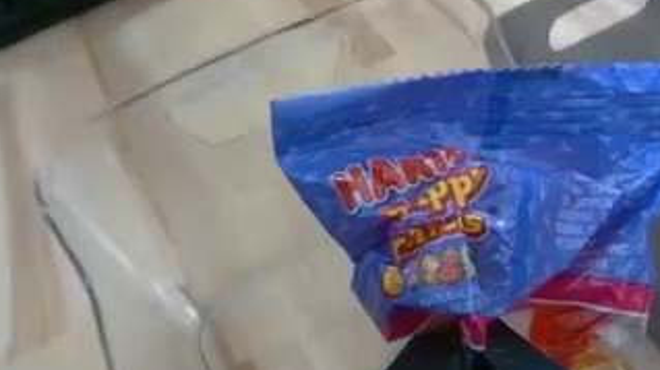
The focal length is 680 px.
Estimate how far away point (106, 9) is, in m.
0.493
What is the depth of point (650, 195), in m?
0.101
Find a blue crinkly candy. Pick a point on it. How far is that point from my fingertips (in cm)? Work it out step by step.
Where the fingertips would meet: pixel (476, 353), depth ≈ 10.9 cm
Blue crinkly candy: pixel (487, 203), depth ≈ 9.9 cm
Forward = object depth - fingertip depth = 9.9 - 10.9 = -1.0 cm
Right of the fingertips ≈ 0.1 cm
Down from the fingertips ≈ -2.4 cm
Straight-line distance = √(forward² + right² + down²) = √((-1.0)² + 0.1² + (-2.4)²) = 2.6 cm
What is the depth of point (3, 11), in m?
0.474
